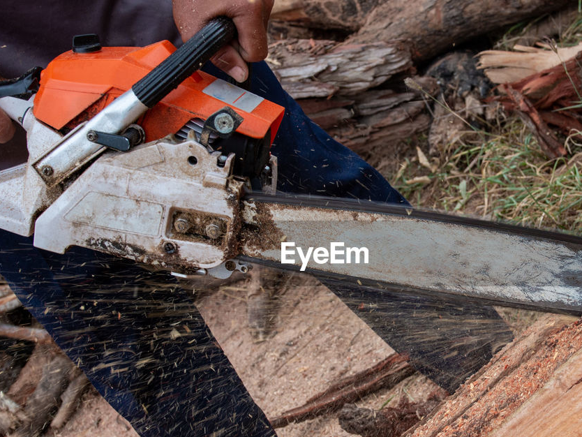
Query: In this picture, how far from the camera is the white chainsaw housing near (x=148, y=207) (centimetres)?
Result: 76.2 cm
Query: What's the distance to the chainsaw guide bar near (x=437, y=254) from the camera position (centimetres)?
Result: 76.2 cm
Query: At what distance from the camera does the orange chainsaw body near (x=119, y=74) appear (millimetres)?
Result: 774 mm
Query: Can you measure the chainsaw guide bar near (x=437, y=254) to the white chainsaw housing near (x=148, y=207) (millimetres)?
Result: 304 mm
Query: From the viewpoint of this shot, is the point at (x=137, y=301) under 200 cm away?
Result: Yes
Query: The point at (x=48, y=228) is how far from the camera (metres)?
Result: 0.780 m
